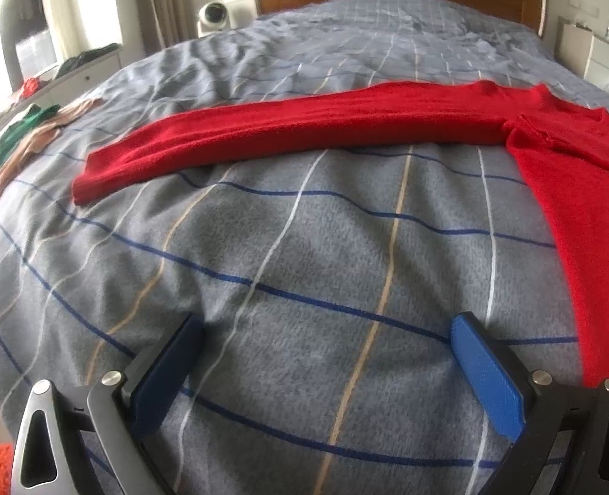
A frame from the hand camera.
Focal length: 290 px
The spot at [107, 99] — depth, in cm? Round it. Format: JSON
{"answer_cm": 35}

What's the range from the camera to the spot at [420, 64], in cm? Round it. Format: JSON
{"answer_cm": 34}

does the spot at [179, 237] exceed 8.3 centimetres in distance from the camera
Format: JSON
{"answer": true}

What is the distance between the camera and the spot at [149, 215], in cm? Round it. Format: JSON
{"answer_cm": 14}

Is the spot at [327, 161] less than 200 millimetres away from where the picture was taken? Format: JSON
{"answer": true}

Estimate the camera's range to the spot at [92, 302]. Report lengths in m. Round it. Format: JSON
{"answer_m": 0.10}

